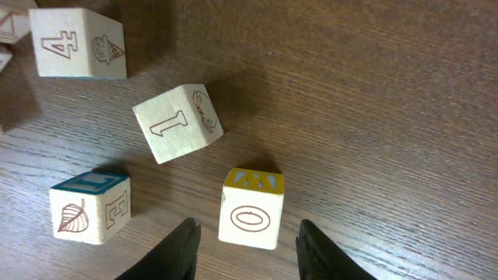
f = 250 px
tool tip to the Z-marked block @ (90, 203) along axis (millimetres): 34
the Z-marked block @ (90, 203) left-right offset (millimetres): left 83
